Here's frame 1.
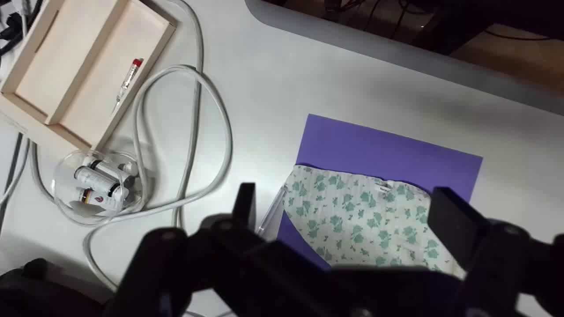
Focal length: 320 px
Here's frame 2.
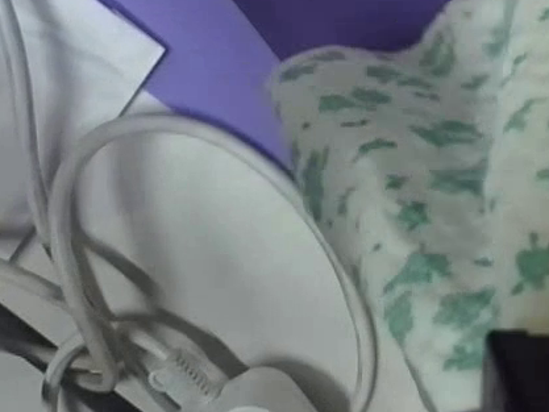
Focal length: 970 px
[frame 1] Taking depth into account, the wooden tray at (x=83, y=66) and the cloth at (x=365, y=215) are 0.507 m apart.
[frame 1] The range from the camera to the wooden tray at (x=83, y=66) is 0.525 m.
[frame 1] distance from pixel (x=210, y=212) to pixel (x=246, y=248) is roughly 0.451 m
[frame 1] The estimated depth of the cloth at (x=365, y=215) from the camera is 0.485 m.
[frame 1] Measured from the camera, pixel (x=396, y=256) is 0.464 m away.
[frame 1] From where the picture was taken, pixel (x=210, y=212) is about 0.533 m away.
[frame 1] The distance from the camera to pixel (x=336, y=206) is 0.496 m.
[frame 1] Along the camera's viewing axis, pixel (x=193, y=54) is 0.515 m out.
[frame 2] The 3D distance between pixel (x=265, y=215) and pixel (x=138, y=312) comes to 0.088 m.
